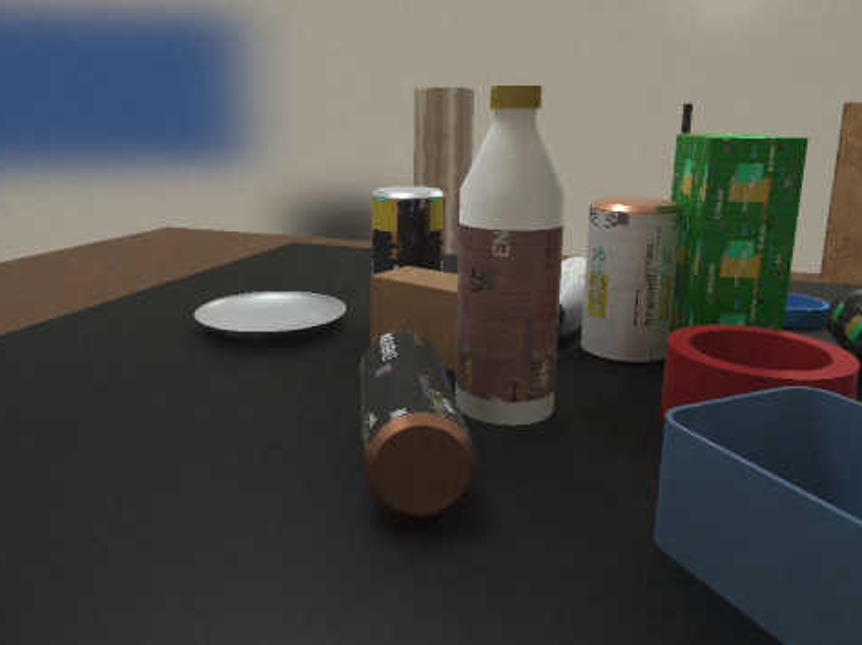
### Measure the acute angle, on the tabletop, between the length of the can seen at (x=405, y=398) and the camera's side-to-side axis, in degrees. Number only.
84

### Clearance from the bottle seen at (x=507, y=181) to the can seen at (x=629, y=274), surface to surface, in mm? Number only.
87

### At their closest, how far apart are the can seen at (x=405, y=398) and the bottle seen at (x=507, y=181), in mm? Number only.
10

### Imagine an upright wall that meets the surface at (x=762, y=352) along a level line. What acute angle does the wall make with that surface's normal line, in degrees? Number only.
90

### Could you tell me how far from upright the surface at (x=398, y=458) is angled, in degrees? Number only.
0

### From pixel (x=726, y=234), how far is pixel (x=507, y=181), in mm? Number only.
185

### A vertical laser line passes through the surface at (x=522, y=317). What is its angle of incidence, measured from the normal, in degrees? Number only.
90

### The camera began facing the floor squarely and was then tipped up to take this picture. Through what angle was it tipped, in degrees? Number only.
73

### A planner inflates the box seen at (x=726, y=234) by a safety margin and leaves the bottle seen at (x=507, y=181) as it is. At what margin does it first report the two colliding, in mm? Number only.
117

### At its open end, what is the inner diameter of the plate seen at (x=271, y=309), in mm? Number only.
134

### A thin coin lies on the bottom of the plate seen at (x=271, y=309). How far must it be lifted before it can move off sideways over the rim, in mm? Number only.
11

